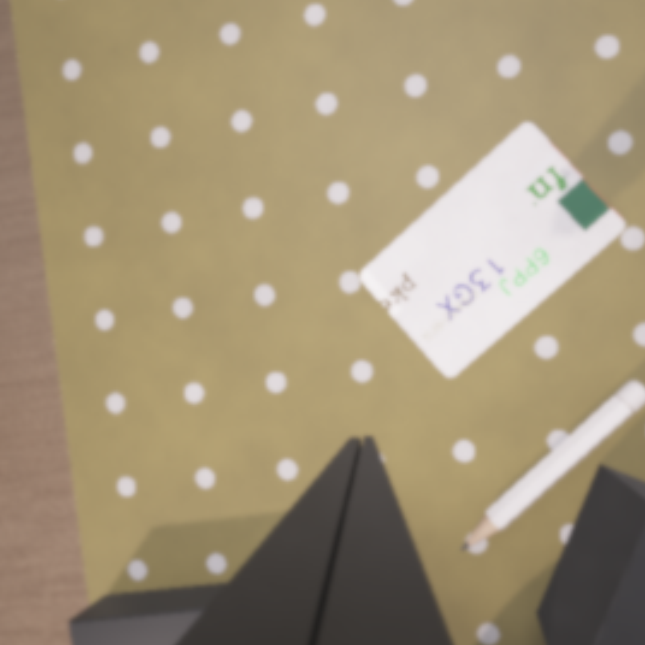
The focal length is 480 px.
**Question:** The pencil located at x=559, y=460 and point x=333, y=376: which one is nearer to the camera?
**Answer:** pencil located at x=559, y=460

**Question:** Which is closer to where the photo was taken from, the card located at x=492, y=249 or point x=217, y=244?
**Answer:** card located at x=492, y=249

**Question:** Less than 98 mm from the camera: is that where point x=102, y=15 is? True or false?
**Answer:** False.

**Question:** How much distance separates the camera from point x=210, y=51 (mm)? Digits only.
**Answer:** 214

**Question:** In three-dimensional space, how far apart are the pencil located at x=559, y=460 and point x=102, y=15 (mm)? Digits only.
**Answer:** 256

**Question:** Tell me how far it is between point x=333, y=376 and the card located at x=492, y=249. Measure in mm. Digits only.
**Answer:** 78

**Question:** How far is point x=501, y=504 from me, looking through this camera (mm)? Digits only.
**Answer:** 165

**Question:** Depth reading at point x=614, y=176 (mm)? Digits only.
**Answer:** 167

